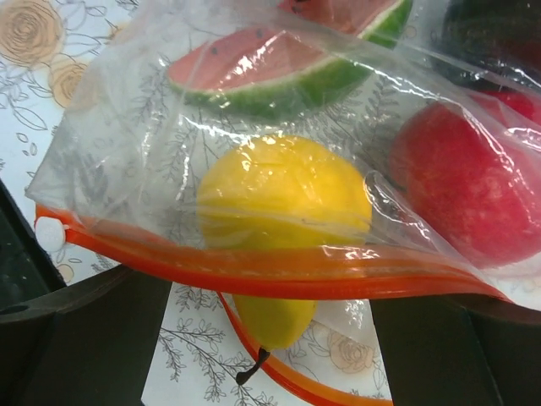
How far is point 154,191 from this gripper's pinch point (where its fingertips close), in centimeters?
7.4

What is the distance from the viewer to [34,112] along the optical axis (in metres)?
0.182

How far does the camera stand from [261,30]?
0.182 metres

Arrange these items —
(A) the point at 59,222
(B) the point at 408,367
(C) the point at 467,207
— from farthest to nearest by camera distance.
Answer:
1. (A) the point at 59,222
2. (C) the point at 467,207
3. (B) the point at 408,367

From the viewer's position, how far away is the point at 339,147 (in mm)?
186

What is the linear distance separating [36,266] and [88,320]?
0.136m

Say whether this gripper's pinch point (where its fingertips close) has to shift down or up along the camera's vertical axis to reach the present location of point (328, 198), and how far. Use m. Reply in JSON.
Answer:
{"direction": "up", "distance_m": 0.022}

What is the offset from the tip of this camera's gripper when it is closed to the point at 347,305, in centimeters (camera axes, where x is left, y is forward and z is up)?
(-4.5, 3.9, -3.7)

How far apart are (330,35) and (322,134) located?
0.171 ft

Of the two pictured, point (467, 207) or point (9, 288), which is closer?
point (467, 207)

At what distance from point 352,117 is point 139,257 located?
5.24 inches

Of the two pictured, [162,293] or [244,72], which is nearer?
[162,293]

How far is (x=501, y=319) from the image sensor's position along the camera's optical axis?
2.48 inches

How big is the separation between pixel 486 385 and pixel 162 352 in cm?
16.3

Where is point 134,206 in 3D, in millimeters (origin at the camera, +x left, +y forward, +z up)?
(74, 180, 0)

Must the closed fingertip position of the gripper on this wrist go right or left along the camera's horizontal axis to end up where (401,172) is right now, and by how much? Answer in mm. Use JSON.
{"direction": "right", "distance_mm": 61}

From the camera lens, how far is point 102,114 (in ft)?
0.601

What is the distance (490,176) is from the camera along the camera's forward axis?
12.5cm

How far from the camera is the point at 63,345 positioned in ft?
0.230

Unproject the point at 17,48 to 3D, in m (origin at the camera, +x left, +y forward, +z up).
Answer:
(0.140, 0.182, 0.087)

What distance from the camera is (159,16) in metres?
0.185

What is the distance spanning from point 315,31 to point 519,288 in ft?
0.617

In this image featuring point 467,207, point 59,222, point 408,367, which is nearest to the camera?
point 408,367

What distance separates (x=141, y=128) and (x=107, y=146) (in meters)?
0.021

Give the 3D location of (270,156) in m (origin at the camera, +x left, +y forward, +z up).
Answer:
(0.000, 0.121, 0.018)

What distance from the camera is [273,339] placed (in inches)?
5.32
